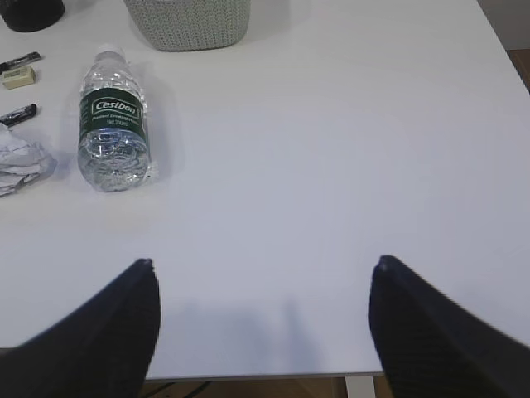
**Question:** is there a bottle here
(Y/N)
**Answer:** Y

